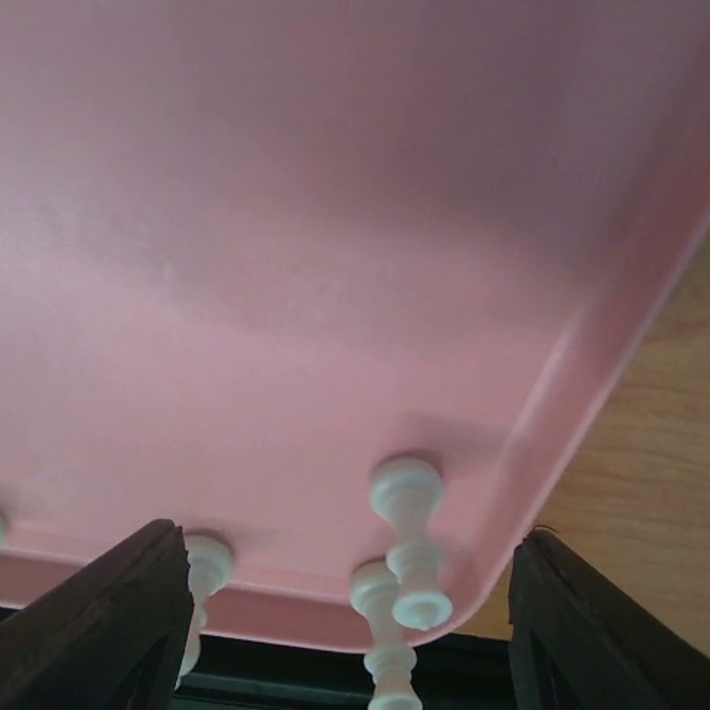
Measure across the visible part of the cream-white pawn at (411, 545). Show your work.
Actual span ≈ 4.0 cm
Opposite edges: (405, 457), (417, 630)
Span in pixels = √((417 − 405)² + (630 − 457)²) = 173 px
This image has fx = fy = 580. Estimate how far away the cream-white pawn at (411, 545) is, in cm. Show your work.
Depth = focal length × actual span ÷ span in pixels = 580 × 4.0 ÷ 173 = 13.4 cm
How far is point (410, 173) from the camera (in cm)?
11.0
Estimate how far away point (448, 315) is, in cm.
12.6
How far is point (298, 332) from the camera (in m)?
0.128
